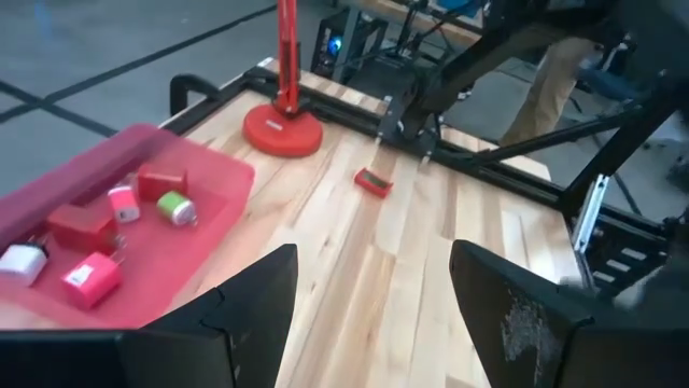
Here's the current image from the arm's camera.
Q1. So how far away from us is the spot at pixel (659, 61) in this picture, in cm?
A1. 30.8 centimeters or so.

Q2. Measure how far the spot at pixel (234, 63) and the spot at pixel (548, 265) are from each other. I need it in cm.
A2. Approximately 290.8 centimeters.

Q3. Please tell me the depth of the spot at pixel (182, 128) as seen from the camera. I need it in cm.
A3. Close to 60.1 centimeters.

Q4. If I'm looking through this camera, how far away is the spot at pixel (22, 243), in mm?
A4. Close to 357 millimeters.

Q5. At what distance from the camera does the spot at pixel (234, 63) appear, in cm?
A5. Around 289.5 centimeters.

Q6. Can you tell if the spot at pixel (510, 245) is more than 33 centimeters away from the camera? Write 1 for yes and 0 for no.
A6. 1

